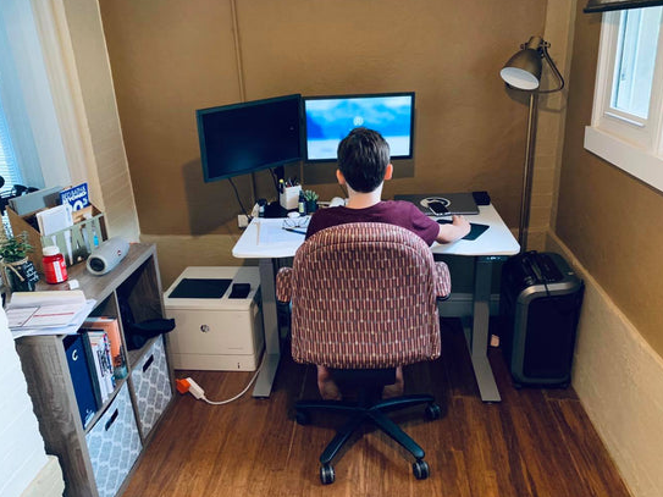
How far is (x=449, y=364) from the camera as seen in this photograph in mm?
2929

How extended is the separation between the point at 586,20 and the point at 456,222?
115 cm

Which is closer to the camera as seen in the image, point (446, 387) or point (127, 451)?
point (127, 451)

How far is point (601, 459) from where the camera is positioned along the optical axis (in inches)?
88.4

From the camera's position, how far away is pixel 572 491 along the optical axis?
2.10 meters

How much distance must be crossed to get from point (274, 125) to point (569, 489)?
6.57 ft

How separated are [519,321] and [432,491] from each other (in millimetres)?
859

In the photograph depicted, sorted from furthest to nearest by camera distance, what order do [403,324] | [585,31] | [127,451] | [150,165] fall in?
1. [150,165]
2. [585,31]
3. [127,451]
4. [403,324]

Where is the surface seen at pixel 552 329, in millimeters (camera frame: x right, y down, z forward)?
(982, 359, 2562)

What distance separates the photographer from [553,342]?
259cm

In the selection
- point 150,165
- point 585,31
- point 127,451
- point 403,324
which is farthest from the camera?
point 150,165

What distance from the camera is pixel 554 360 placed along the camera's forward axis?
262 cm

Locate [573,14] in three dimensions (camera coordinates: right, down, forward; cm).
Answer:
(115, -112, 277)

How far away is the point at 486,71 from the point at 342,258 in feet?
5.64

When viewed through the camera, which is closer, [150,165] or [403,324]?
[403,324]

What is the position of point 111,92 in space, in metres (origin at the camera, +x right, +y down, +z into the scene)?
(-1.18, -0.84, 3.07)

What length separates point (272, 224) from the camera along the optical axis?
271 centimetres

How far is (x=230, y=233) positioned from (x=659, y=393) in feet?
7.57

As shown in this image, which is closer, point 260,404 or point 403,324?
point 403,324

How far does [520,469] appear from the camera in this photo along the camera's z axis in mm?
2221

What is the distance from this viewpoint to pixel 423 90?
2993 millimetres

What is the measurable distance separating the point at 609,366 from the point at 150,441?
6.29 ft

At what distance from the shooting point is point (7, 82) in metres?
2.50
